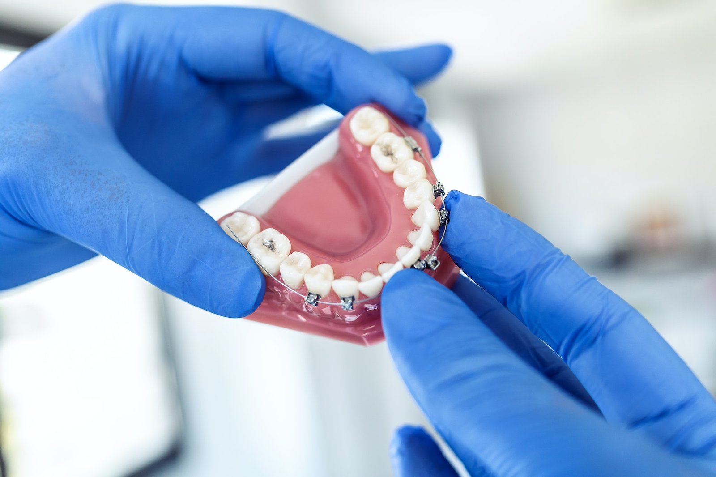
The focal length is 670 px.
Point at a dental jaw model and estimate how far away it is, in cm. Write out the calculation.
Pixel: (345, 227)
Edges: (276, 324), (416, 131)
Apparent size = √((416 − 276)² + (324 − 131)²) = 238 px
Physical size ≈ 6.0 cm
Depth = focal length × physical size ÷ apparent size = 670 × 6.0 ÷ 238 = 16.9 cm
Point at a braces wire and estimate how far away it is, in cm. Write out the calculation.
Pixel: (419, 263)
Edges: (304, 299), (441, 185)
Apparent size = √((441 − 304)² + (299 − 185)²) = 178 px
Physical size ≈ 4.3 cm
Depth = focal length × physical size ÷ apparent size = 670 × 4.3 ÷ 178 = 16.2 cm
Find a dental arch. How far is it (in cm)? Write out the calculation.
Pixel: (402, 252)
Edges: (295, 293), (426, 157)
Apparent size = √((426 − 295)² + (293 − 157)²) = 189 px
Physical size ≈ 4.5 cm
Depth = focal length × physical size ÷ apparent size = 670 × 4.5 ÷ 189 = 16.0 cm
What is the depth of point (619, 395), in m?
0.142
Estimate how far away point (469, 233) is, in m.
0.155
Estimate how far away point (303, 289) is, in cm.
15.6
